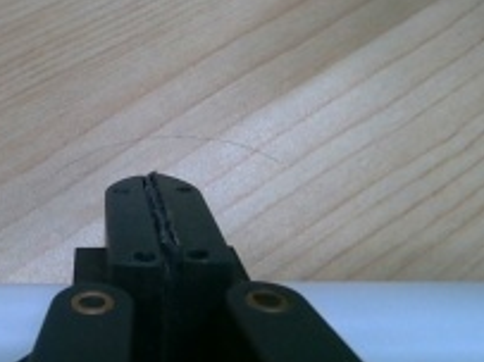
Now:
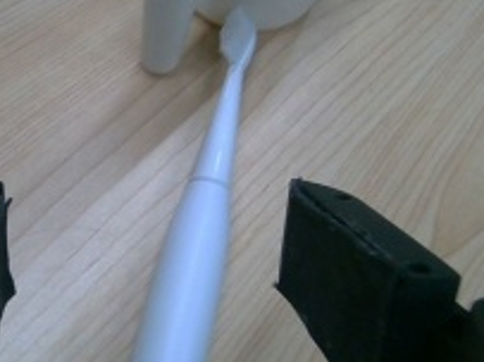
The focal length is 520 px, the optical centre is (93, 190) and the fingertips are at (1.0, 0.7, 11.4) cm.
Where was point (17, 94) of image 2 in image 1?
out of view
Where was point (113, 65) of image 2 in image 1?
out of view
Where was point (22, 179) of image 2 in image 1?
[156, 61]
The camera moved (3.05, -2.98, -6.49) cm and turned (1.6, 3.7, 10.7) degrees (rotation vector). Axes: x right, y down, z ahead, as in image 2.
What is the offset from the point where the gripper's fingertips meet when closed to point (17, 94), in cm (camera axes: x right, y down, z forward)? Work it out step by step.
In image 1: out of view, so can't triangulate
Estimated depth ≈ 22.8 cm
Right of the camera = (x - centre x) * depth / focal length = (17 - 93) * 22.8 / 520 = -3.3 cm
Down from the camera = (y - centre y) * depth / focal length = (94 - 190) * 22.8 / 520 = -4.2 cm
Offset = (right, down, depth) - fingertips = (-3.3, -4.2, 22.8) - (1.0, 0.7, 11.4) = (-4.3, -4.9, 11.4) cm
Would the fingertips close on that exact spot? no
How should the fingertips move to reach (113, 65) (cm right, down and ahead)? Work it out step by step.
In image 1: out of view, so can't triangulate
Estimated depth ≈ 23.4 cm
Right of the camera = (x - centre x) * depth / focal length = (113 - 93) * 23.4 / 520 = 0.9 cm
Down from the camera = (y - centre y) * depth / focal length = (65 - 190) * 23.4 / 520 = -5.6 cm
Offset = (right, down, depth) - fingertips = (0.9, -5.6, 23.4) - (1.0, 0.7, 11.4) = (-0.1, -6.3, 12.0) cm
Would the fingertips close on that exact spot? no
